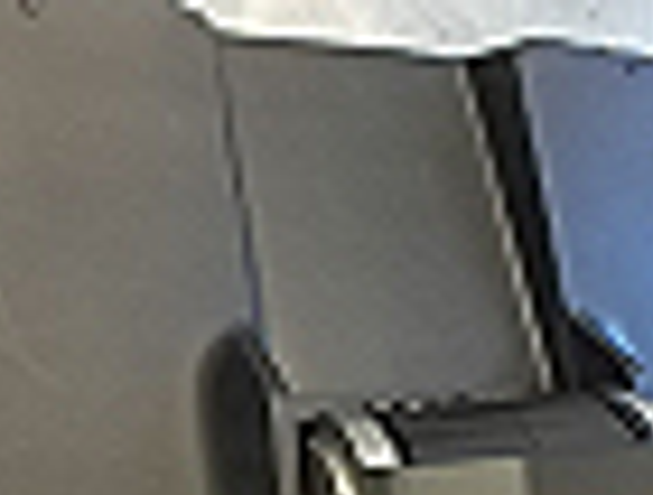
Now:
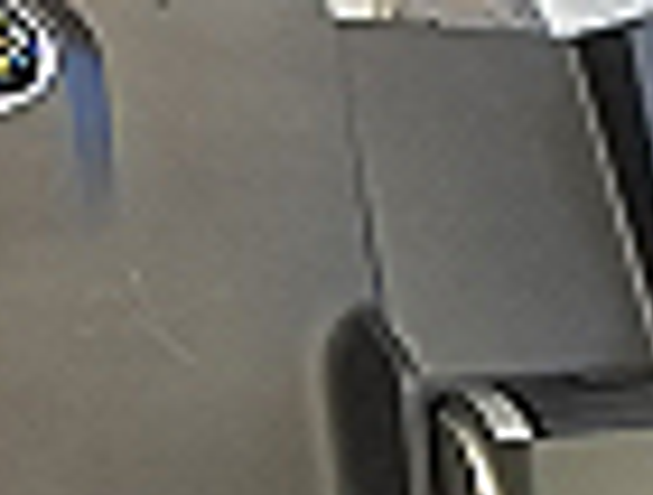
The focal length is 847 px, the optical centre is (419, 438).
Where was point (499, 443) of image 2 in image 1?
[365, 471]
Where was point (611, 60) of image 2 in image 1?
[499, 84]
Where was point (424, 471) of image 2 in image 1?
out of view
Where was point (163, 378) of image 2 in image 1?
[23, 400]
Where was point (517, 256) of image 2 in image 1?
[403, 277]
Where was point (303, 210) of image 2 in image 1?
[176, 228]
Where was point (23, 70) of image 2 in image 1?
out of view
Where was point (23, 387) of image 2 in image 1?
out of view
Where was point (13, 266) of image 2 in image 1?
out of view
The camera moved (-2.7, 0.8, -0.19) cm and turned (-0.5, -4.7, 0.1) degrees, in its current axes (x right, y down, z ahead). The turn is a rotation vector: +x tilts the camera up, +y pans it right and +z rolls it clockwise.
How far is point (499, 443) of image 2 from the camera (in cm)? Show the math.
Match in image 1: (365, 471)
Lens distortion: small
Corrected for the turn = (365, 471) rotated by (0.5, 4.7, -0.1) degrees = (435, 464)
Disparity in x = 435 - 499 = -64 px
Pixels from centre = 435 - 419 = 16 px
Depth = (focal length * move right - pixels from centre * move ahead) / disparity = (847 * (-2.7) - 16 * (-0.19)) / (-64) = (-2286.9 - (-3.04)) / (-64) = -2283.86 / (-64) = 35.7 cm
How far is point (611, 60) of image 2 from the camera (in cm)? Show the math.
Match in image 1: (499, 84)
Lens distortion: small
Corrected for the turn = (499, 84) rotated by (0.5, 4.7, -0.1) degrees = (570, 71)
Disparity in x = 570 - 611 = -41 px
Pixels from centre = 570 - 419 = 151 px
Depth = (focal length * move right - pixels from centre * move ahead) / disparity = (847 * (-2.7) - 151 * (-0.19)) / (-41) = (-2286.9 - (-28.69)) / (-41) = -2258.21 / (-41) = 55.1 cm
